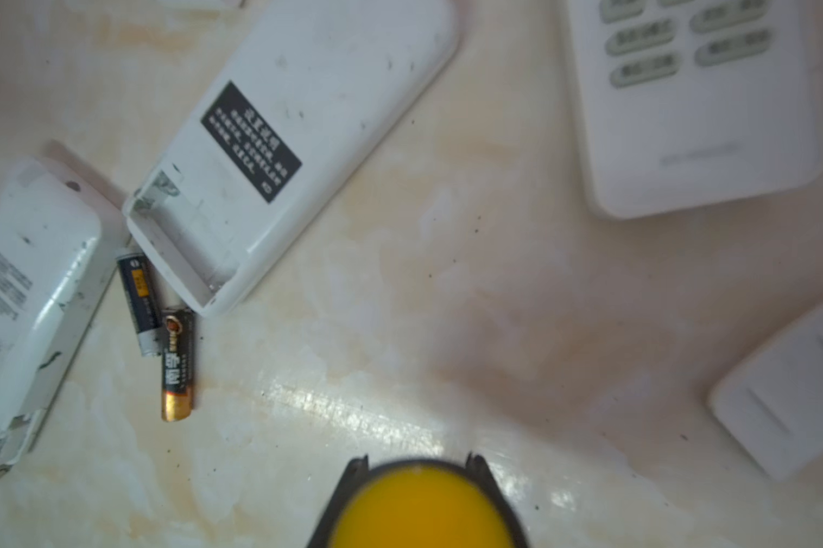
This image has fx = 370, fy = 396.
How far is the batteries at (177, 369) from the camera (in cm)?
14.3
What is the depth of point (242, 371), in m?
0.15
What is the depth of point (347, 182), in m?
0.13
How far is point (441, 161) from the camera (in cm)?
12.6
